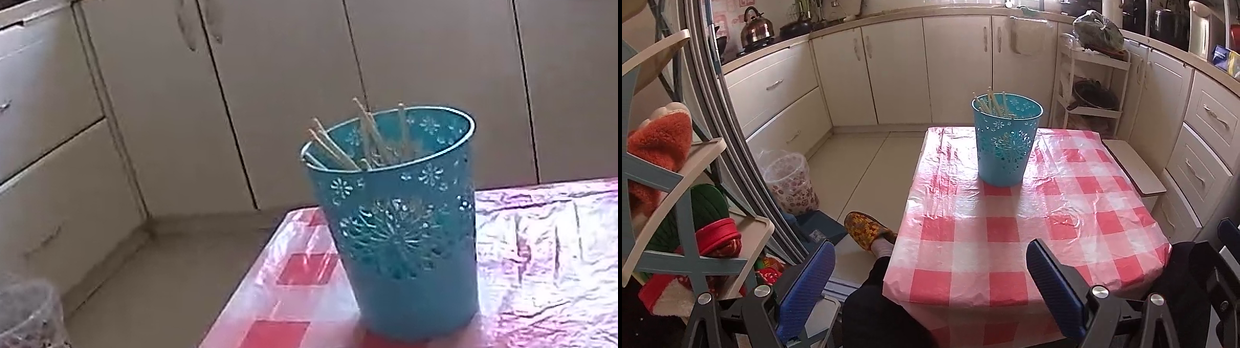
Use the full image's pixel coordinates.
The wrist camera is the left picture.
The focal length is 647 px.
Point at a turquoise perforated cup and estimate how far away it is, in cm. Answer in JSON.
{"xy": [397, 219], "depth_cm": 45.7}
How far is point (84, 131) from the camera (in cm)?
160.3
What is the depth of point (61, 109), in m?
1.519
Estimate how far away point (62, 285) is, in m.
1.480
